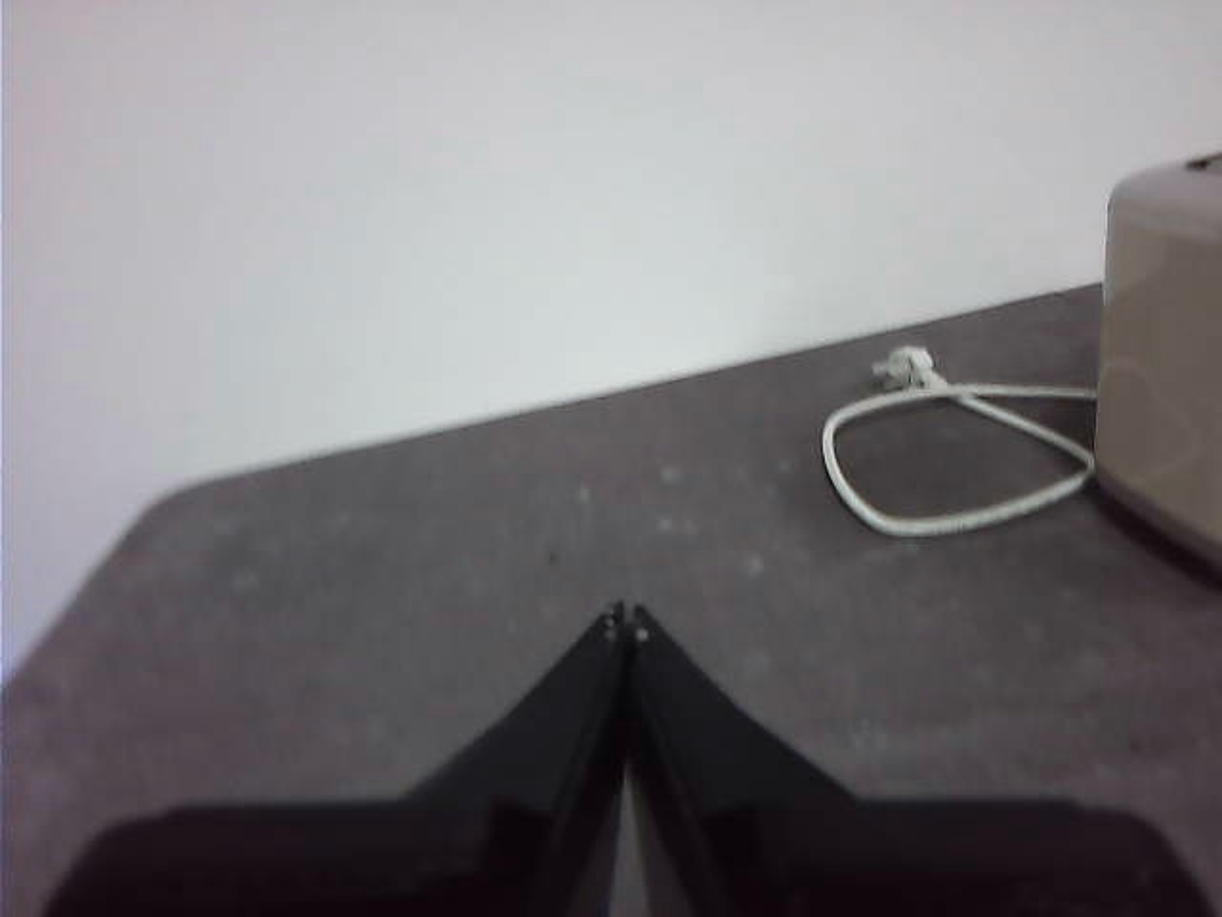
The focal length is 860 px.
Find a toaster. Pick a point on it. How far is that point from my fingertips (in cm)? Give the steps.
Where the fingertips would meet: at (624, 634), depth ~ 13.3 cm
Toaster: at (1159, 335), depth ~ 40.8 cm
Forward = object depth - fingertip depth = 40.8 - 13.3 = 27.5 cm
Right of the fingertips ~ 25.0 cm
Down from the fingertips ~ -8.5 cm
Straight-line distance = sqrt(forward**2 + right**2 + down**2) = sqrt(27.5**2 + 25.0**2 + (-8.5)**2) = 38.1 cm
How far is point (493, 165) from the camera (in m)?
0.71
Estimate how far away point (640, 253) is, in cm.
76.5
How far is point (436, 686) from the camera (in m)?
0.46
